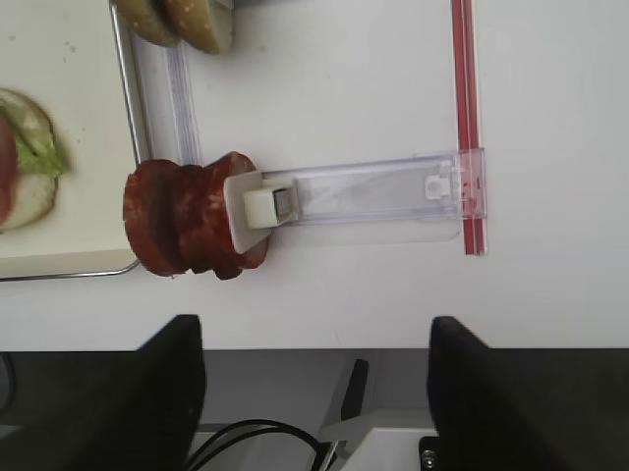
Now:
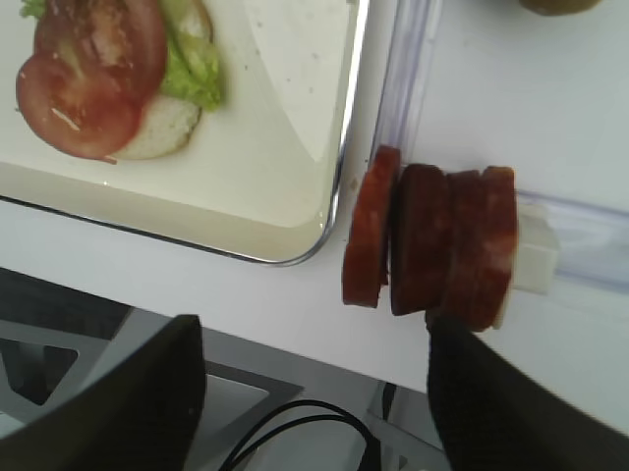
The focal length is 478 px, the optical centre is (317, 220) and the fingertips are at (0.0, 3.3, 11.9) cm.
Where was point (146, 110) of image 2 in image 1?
[15, 189]
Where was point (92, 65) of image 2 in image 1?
out of view
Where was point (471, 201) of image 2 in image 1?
[205, 177]
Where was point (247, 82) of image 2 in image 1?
[82, 151]
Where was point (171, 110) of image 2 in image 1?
[31, 183]
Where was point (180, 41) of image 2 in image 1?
[24, 134]
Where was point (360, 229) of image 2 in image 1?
[130, 211]
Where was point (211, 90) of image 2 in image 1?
[51, 160]
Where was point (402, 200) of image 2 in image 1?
[170, 191]
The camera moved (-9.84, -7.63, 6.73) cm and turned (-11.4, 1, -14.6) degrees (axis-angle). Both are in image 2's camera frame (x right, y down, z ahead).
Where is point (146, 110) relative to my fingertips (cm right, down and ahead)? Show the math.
Match in image 1: (15, 189)
Lens distortion: small
Without the rotation = (15, 189) rotated by (11.4, -1, 14.6) degrees = (19, 9)
Parallax in x = 19 - 146 = -127 px
Pixels from centre = 19 - 317 = -298 px
Depth = (focal length * move right - pixels from centre * move ahead) / parallax = (478 * (-9.84) - (-298) * 6.73) / (-127) = (-4703.52 - (-2005.54)) / (-127) = -2697.98 / (-127) = 21.2 cm
Right of the camera = (x - centre x) * depth / focal length = (146 - 317) * 21.2 / 478 = -7.6 cm
Down from the camera = (y - centre y) * depth / focal length = (110 - 220) * 21.2 / 478 = -4.9 cm
Offset = (right, down, depth) - fingertips = (-7.6, -4.9, 21.2) - (0.0, 3.3, 11.9) = (-7.6, -8.2, 9.3) cm
Would the fingertips close on that exact spot? no
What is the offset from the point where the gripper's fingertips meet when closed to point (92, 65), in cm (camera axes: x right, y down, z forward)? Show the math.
Match in image 1: out of view, so can't triangulate
Depth by eye: about 21.1 cm
Right of the camera = (x - centre x) * depth / focal length = (92 - 317) * 21.1 / 478 = -9.9 cm
Down from the camera = (y - centre y) * depth / focal length = (65 - 220) * 21.1 / 478 = -6.8 cm
Offset = (right, down, depth) - fingertips = (-9.9, -6.8, 21.1) - (0.0, 3.3, 11.9) = (-9.9, -10.1, 9.2) cm
Would the fingertips close on that exact spot? no
